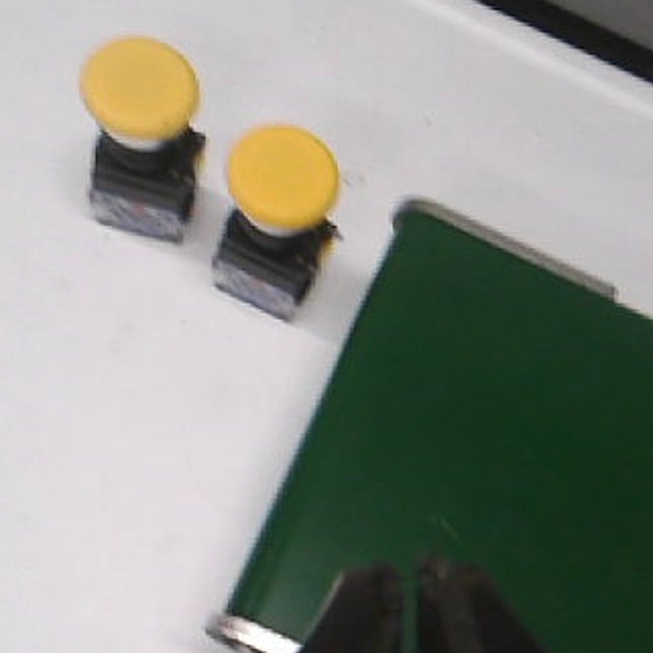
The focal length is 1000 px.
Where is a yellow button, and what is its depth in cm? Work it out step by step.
Pixel: (141, 88)
Endpoints: (82, 88), (198, 88)
Size in the image = 198 − 82 = 116 px
Real size ≈ 3.7 cm
Depth = focal length × real size / size in the image = 1000 × 3.7 / 116 = 31.9 cm
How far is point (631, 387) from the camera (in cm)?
34.7
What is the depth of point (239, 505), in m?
0.366
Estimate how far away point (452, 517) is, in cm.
31.6
